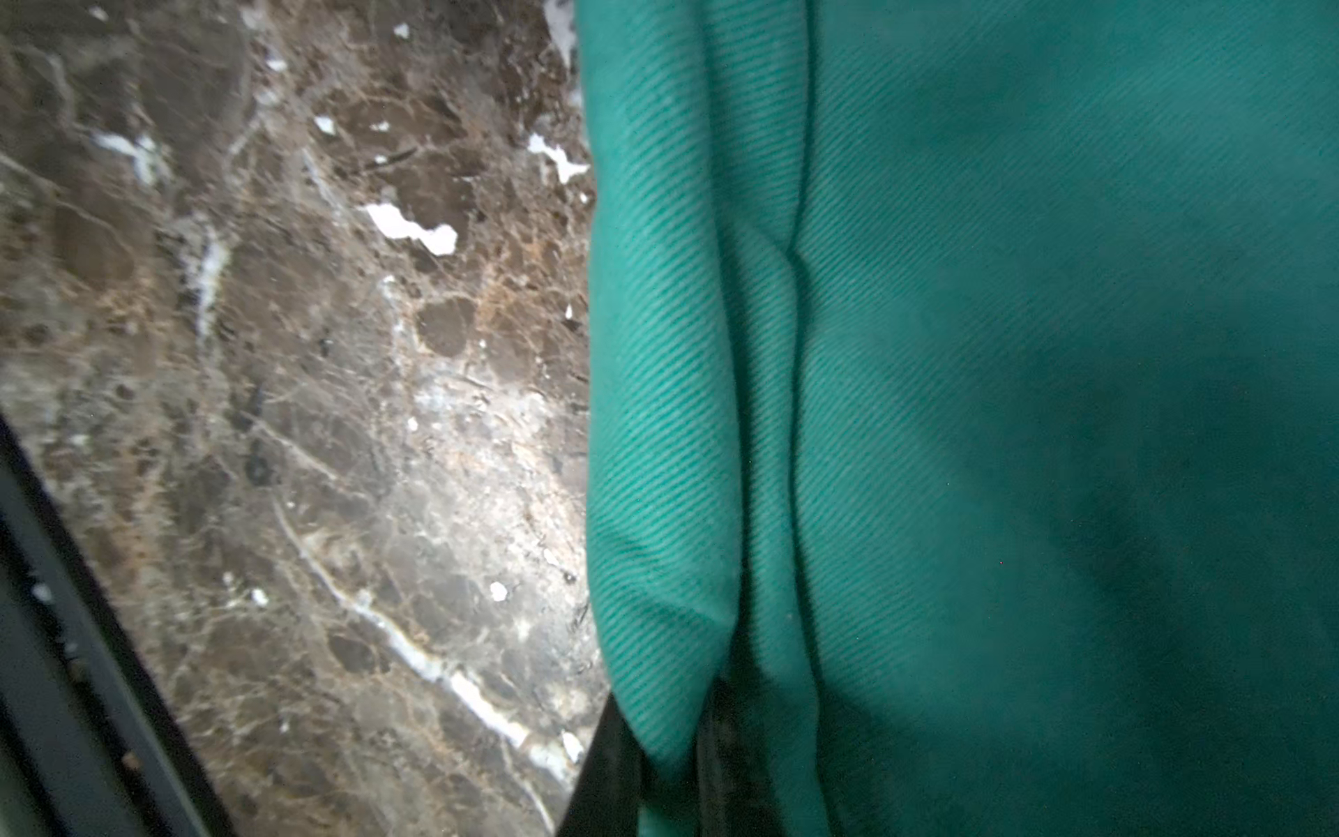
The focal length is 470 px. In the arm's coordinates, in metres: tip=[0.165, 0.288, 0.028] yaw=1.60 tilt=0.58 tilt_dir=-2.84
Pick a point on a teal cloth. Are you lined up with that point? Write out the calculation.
Teal cloth: at (964, 239)
Where the gripper would land: (665, 693)
Gap right in the image: about 0.058 m
Gap up in the image: about 0.083 m
Image right, in the arm's axes = (cos(yaw), sin(yaw)) = (cos(1.60), sin(1.60)) = (-0.029, 1.000)
Image up, in the arm's axes = (-sin(yaw), cos(yaw)) = (-1.000, -0.029)
Move = gap right * image right + gap up * image up = 0.058 * (-0.029, 1.000) + 0.083 * (-1.000, -0.029) = (-0.085, 0.056) m
New position = tip + move = (0.165, 0.288) + (-0.085, 0.056) = (0.080, 0.344) m
Distance to move = sqrt((-0.085)^2 + 0.056^2) = 0.102 m
Lined up (within 0.02 m)? 0.102 >= 0.02, so no
